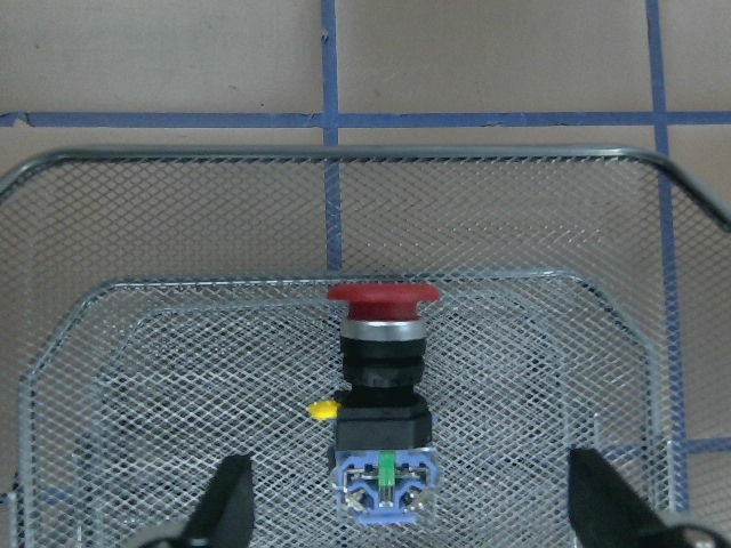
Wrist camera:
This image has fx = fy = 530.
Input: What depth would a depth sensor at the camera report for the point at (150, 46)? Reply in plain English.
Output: About 0.350 metres.
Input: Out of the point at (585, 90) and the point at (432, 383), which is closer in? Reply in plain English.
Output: The point at (432, 383) is nearer the lens.
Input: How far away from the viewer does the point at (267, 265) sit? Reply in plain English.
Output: 0.344 metres, roughly.
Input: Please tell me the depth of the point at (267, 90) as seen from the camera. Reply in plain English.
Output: Looks like 0.356 metres.
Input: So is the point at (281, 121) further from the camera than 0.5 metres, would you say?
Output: no
